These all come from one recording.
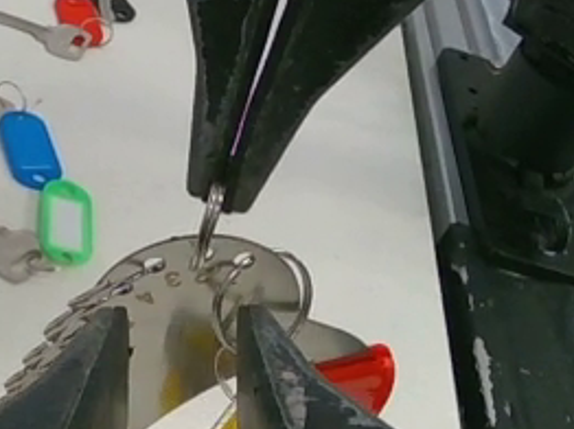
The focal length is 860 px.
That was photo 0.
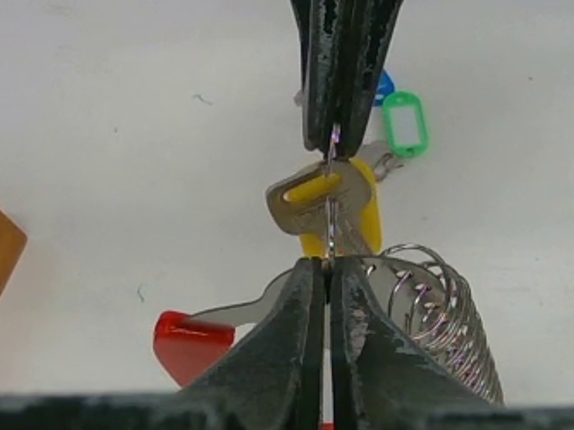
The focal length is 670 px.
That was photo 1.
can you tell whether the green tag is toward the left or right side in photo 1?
Right.
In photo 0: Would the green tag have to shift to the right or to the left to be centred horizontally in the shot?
Right.
